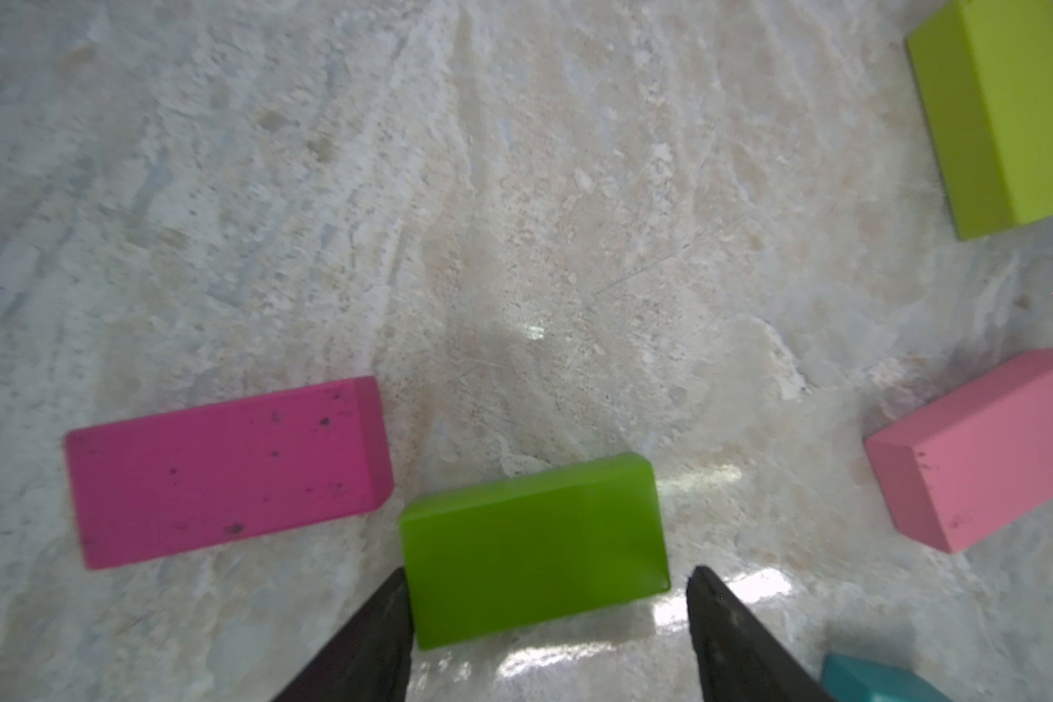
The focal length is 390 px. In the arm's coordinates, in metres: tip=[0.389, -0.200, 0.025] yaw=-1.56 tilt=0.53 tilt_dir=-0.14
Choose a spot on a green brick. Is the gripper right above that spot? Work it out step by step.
Green brick: pixel (522, 551)
Spot straight below the gripper: (555, 581)
Offset right in the picture ~ -0.008 m
Offset up in the picture ~ 0.009 m
Picture right, in the arm's axes = (cos(yaw), sin(yaw)) = (cos(-1.56), sin(-1.56)) = (0.011, -1.000)
Picture up, in the arm's axes = (-sin(yaw), cos(yaw)) = (1.000, 0.011)
Move = offset right * picture right + offset up * picture up = -0.008 * (0.011, -1.000) + 0.009 * (1.000, 0.011) = (0.009, 0.008) m
New position = tip + move = (0.389, -0.200) + (0.009, 0.008) = (0.398, -0.192) m
Length of the move = sqrt(0.009**2 + 0.008**2) = 0.012 m
Lined up (within 0.02 m)? 0.012 < 0.02, so yes
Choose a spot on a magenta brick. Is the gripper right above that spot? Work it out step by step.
Magenta brick: pixel (209, 475)
Spot straight below the gripper: (555, 581)
Offset right in the picture ~ -0.075 m
Offset up in the picture ~ 0.027 m
Picture right, in the arm's axes = (cos(yaw), sin(yaw)) = (cos(-1.56), sin(-1.56)) = (0.011, -1.000)
Picture up, in the arm's axes = (-sin(yaw), cos(yaw)) = (1.000, 0.011)
Move = offset right * picture right + offset up * picture up = -0.075 * (0.011, -1.000) + 0.027 * (1.000, 0.011) = (0.026, 0.075) m
New position = tip + move = (0.389, -0.200) + (0.026, 0.075) = (0.415, -0.125) m
Length of the move = sqrt(0.026**2 + 0.075**2) = 0.079 m
Lined up (within 0.02 m)? 0.079 >= 0.02, so no
